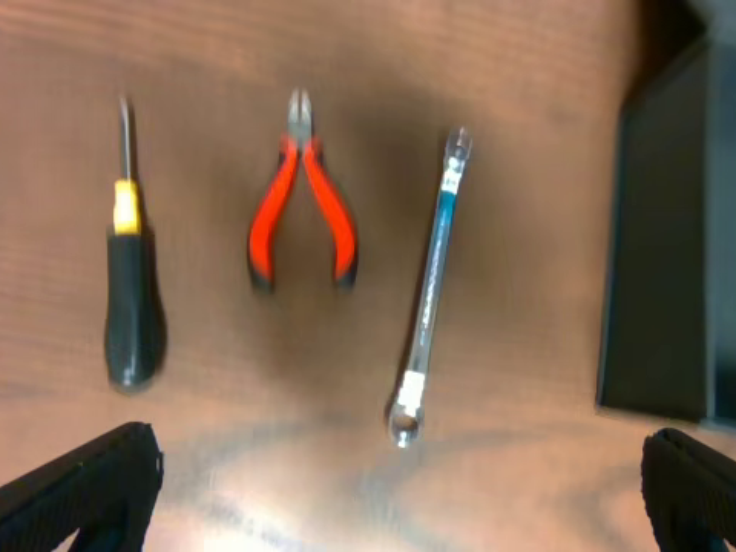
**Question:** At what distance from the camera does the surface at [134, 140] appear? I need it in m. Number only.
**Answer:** 0.273

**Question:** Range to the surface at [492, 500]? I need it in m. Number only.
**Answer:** 0.245

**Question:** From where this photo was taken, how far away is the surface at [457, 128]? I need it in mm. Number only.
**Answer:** 288

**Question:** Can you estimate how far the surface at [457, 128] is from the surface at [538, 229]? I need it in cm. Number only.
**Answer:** 7.6

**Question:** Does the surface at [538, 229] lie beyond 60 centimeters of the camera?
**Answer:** No

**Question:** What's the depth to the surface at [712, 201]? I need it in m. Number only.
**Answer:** 0.207

